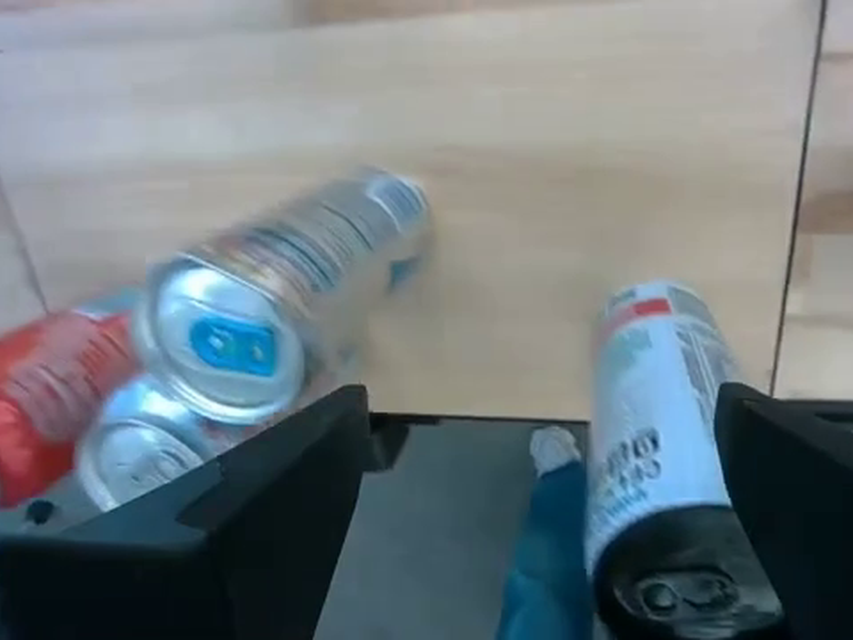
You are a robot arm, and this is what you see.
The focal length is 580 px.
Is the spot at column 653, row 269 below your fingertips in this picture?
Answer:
No.
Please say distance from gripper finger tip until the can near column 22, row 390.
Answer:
23.2 cm in a straight line.
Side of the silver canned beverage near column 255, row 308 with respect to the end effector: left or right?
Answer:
That's left.
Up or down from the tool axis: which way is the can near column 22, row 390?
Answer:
Move the gripper down.
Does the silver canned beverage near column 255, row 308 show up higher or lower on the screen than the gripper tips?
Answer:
The silver canned beverage near column 255, row 308 is higher in the shot.
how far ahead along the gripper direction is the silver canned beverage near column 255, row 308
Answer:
That'd be 5.6 cm.
